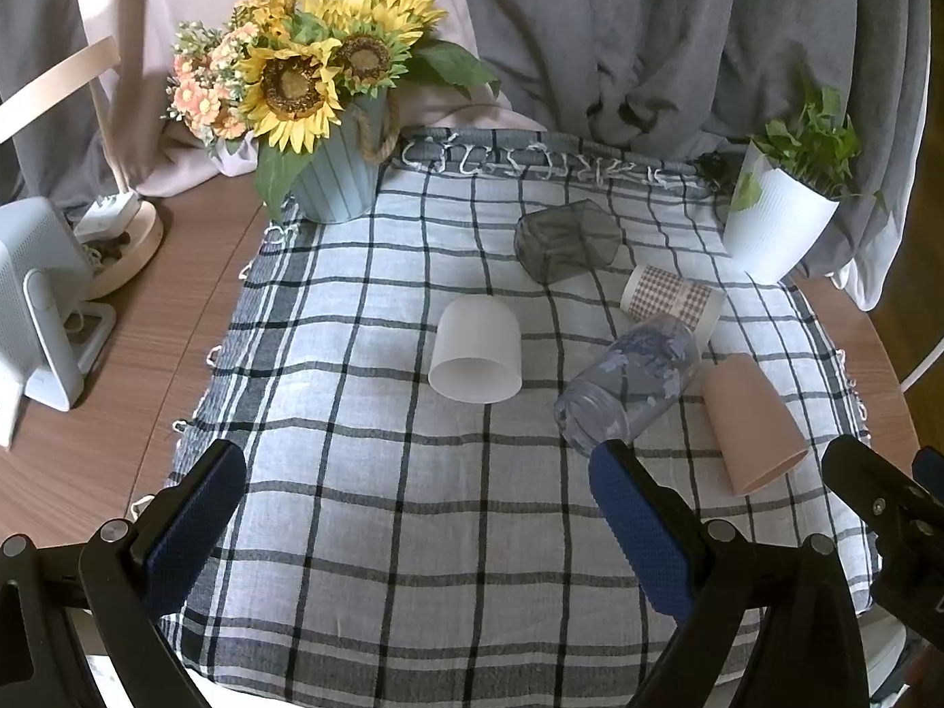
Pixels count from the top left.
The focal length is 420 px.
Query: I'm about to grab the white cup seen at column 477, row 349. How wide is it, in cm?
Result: 6cm.
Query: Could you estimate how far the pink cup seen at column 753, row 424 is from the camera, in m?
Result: 0.24m.
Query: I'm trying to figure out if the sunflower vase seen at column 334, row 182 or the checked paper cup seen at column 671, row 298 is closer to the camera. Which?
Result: The checked paper cup.
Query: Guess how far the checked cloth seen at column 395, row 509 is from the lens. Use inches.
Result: 11in.
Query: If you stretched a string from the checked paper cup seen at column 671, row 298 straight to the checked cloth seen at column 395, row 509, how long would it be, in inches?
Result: 11in.
